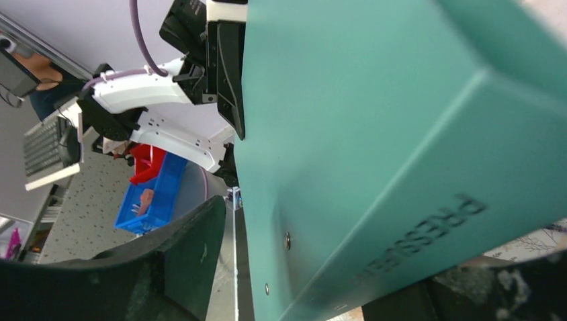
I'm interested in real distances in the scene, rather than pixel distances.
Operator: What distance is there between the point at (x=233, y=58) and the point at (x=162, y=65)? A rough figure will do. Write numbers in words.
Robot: twenty-three centimetres
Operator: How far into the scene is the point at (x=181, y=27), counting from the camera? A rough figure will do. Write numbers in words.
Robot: thirty-seven centimetres
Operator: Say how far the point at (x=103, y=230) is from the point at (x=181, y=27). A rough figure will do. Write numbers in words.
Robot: two hundred twenty-nine centimetres
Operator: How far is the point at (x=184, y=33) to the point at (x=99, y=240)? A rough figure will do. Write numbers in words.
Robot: two hundred twenty-six centimetres
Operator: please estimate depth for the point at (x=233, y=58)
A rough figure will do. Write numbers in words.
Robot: thirty-one centimetres
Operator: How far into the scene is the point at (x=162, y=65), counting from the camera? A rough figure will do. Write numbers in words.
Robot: forty-eight centimetres
